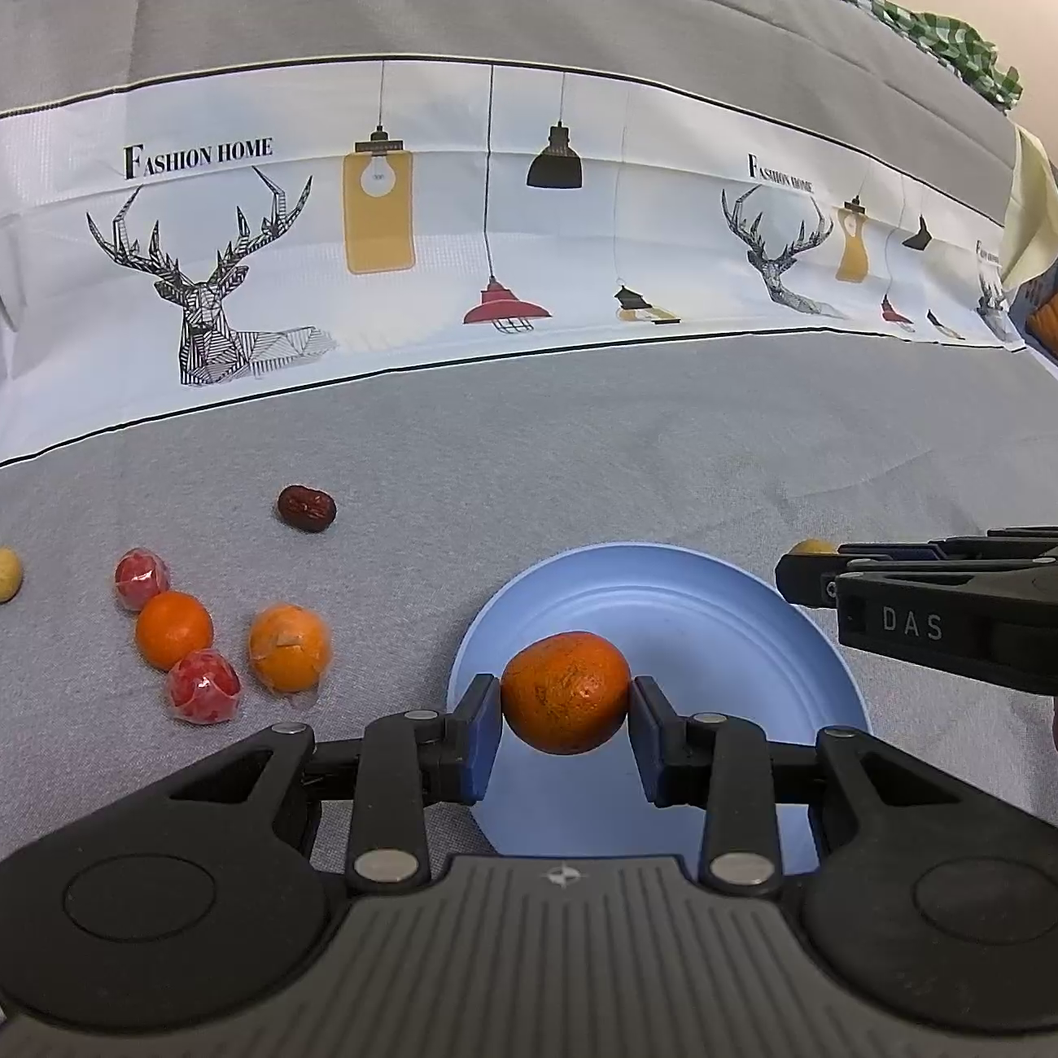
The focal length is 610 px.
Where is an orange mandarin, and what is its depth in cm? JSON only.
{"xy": [566, 692], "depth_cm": 14.3}
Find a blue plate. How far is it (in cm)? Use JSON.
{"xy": [715, 602], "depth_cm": 31.1}
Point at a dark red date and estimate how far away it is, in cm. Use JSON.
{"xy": [306, 508], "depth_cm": 29.7}
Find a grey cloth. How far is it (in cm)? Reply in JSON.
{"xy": [667, 455], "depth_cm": 40.5}
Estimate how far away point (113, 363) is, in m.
0.35
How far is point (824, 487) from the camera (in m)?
0.42
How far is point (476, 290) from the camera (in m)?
0.49
